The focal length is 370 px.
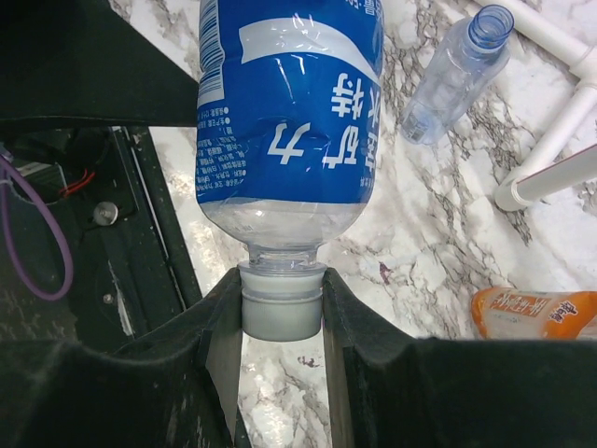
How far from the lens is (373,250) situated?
429 mm

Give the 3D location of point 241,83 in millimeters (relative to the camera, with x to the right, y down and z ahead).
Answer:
(-17, -40, 103)

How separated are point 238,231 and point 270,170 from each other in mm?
24

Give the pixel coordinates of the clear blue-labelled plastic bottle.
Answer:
[284, 122]

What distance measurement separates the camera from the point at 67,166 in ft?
1.42

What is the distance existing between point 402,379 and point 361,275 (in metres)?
0.40

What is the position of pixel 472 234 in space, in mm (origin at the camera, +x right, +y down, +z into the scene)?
(201, 9, 428)

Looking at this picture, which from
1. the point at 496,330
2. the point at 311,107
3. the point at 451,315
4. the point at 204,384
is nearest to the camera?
the point at 204,384

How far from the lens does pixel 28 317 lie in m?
0.43

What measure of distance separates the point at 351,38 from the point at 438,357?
0.10m

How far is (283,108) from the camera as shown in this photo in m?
0.10

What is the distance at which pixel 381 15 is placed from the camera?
4.54 inches

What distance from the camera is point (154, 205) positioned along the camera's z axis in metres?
0.45

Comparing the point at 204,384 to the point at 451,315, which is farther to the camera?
the point at 451,315

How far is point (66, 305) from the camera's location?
0.43 m

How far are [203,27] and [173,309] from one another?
370 millimetres

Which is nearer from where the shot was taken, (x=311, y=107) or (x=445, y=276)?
(x=311, y=107)

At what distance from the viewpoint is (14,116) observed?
130mm
